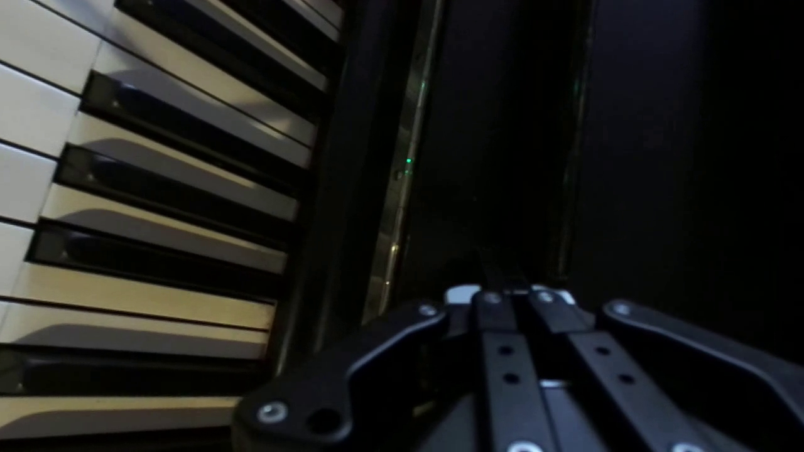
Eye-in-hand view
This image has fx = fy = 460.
- Length of the dark strip at (113, 101) (longest side)? Tell me briefly.
- About 9.8 cm.
- Could you tell me the width of the dark strip at (113, 101)? Tell me briefly.
- About 1.5 cm, judging by the image.
